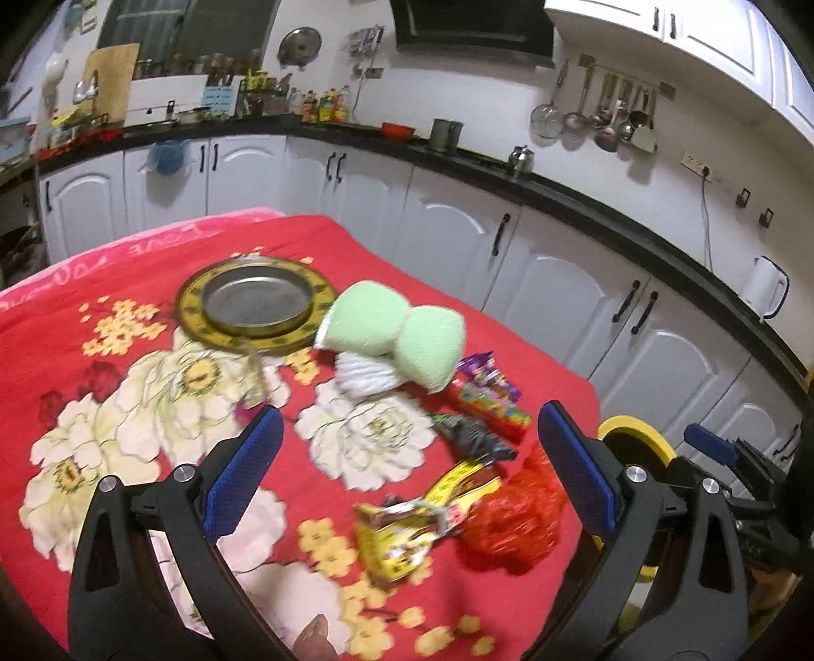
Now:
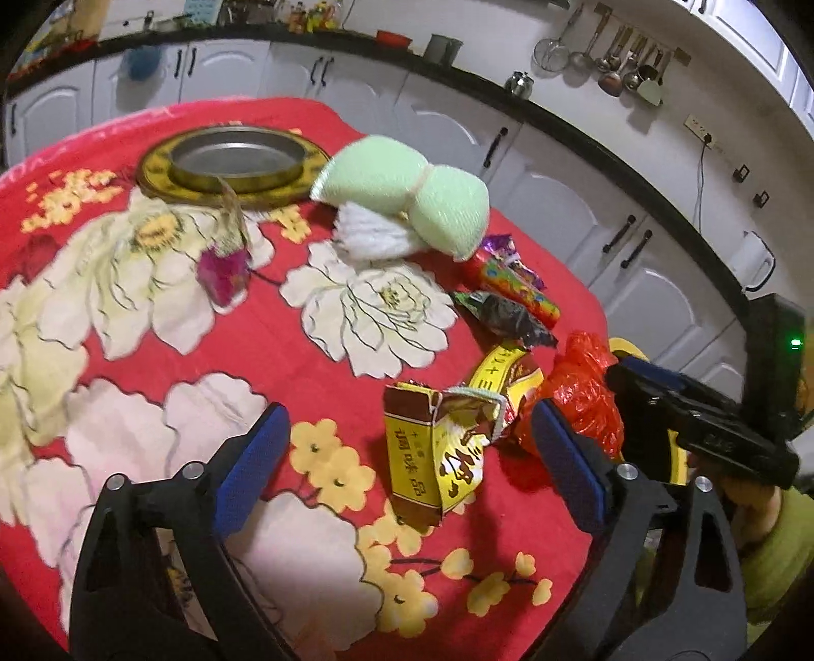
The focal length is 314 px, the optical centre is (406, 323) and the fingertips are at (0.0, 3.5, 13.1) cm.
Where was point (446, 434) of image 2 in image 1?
[394, 534]
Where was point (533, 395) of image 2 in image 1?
[483, 502]
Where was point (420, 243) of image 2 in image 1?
[405, 377]
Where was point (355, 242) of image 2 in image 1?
[351, 385]
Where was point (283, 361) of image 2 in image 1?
[296, 479]
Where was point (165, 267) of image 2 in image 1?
[209, 407]
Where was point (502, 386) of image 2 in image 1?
[448, 500]
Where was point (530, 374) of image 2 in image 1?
[482, 486]
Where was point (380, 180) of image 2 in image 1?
[368, 330]
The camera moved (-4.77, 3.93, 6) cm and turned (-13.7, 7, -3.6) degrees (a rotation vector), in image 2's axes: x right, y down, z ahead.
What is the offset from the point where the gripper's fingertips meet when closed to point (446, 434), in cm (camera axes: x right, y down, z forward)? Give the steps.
In image 1: (394, 534)
Lens distortion: too large to triangulate
Estimated depth ≈ 11.1 cm
Right of the camera ≈ 1.5 cm
Down from the camera ≈ 4.1 cm
Offset = (right, down, depth) − fingertips = (1.5, 4.1, 11.1) − (0.0, 3.5, 13.1) = (1.5, 0.6, -2.0) cm
Between the fingers? yes
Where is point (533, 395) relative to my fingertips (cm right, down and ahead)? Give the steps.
In image 1: (483, 502)
Lens distortion: large, but it has little effect on this depth
With the camera's turn undone = (483, 502) rotated by (13.7, -7, 3.6) degrees = (430, 413)
Shift in x = 430 − 533 = -103 px
Pixels from centre = 430 − 406 = 24 px
Depth = (focal length × move right − pixels from centre × move ahead) ÷ shift = (314 × (-4.77) − 24 × 6) ÷ (-103) = (-1497.78 − 144) ÷ (-103) = -1641.78 ÷ (-103) = 15.9 cm
Right of the camera ≈ 7.0 cm
Down from the camera ≈ 3.9 cm
Offset = (right, down, depth) − fingertips = (7.0, 3.9, 15.9) − (0.0, 3.5, 13.1) = (7.0, 0.4, 2.8) cm
Between the fingers? no
